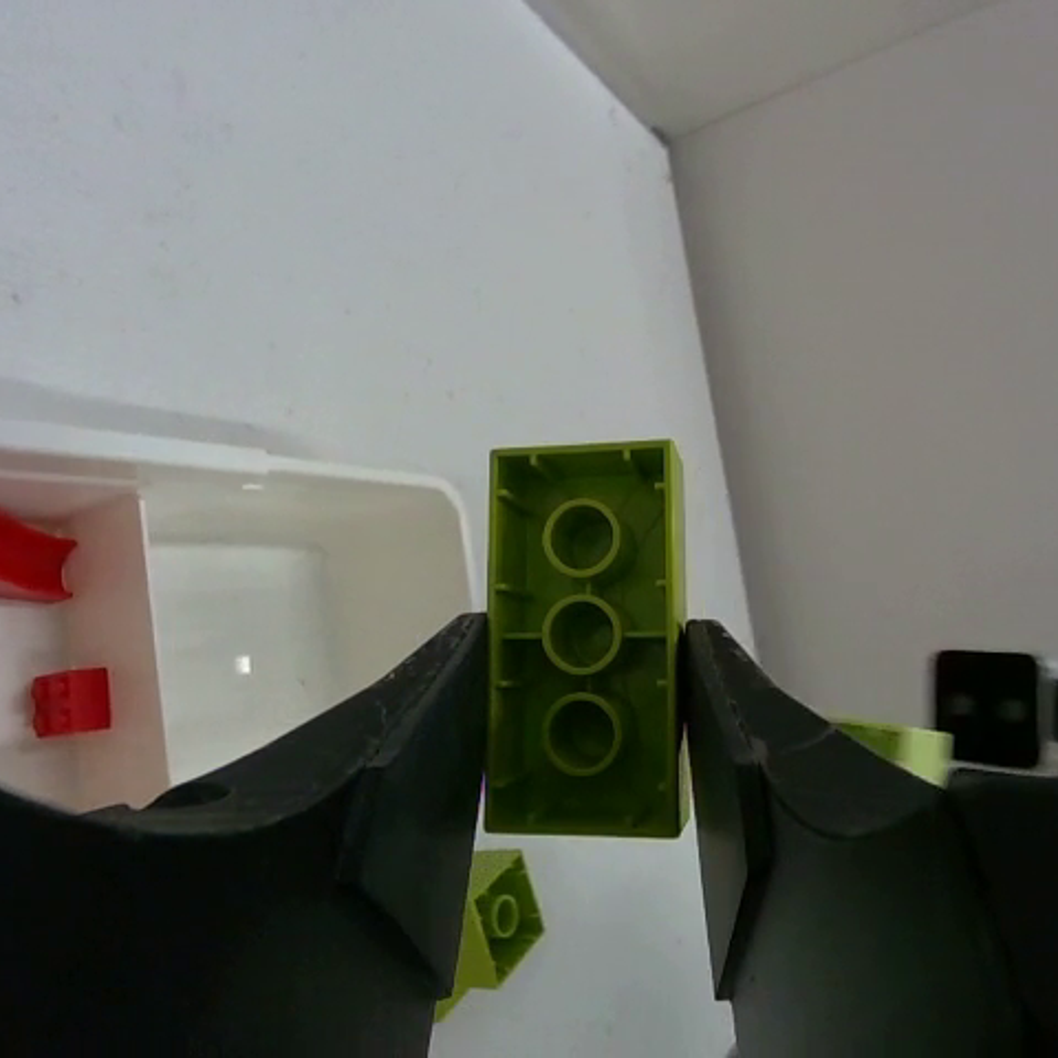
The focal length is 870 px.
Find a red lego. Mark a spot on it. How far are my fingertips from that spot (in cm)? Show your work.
Where the fingertips would meet: pixel (601, 635), depth ≈ 14.9 cm
Red lego: pixel (69, 699), depth ≈ 21.4 cm
Forward = object depth - fingertip depth = 21.4 - 14.9 = 6.5 cm
Right of the fingertips ≈ -13.6 cm
Down from the fingertips ≈ 2.3 cm
Distance = √(forward² + right² + down²) = √(6.5² + (-13.6)² + 2.3²) = 15.2 cm
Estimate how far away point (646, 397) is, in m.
0.624
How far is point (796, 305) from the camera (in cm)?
76.1
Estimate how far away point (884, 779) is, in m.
0.080
